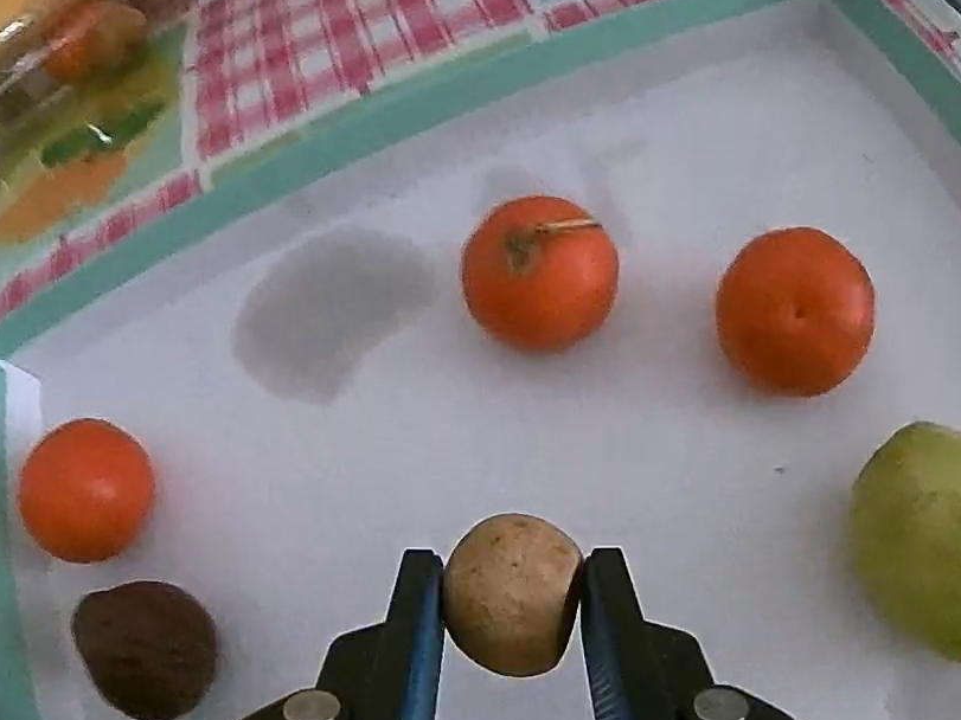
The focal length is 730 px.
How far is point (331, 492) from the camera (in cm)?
17.5
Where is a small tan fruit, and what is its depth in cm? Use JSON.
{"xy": [514, 611], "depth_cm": 10.4}
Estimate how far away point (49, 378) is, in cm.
20.8
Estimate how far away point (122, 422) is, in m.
0.195
